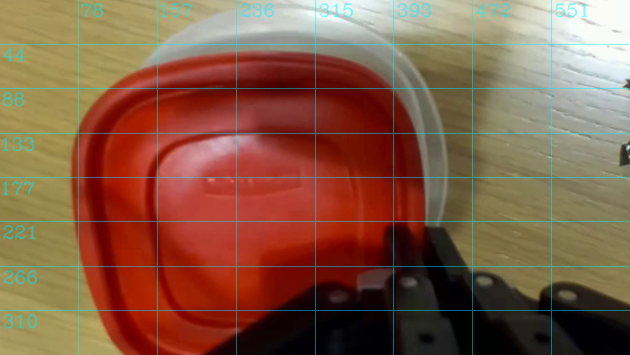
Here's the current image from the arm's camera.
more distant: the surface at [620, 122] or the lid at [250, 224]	The surface at [620, 122].
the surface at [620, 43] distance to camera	22 centimetres.
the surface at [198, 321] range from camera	19 centimetres.
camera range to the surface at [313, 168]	17 centimetres.
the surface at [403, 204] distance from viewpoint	17 centimetres.
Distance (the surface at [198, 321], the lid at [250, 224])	5 centimetres.
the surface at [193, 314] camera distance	20 centimetres.
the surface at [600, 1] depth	22 centimetres.
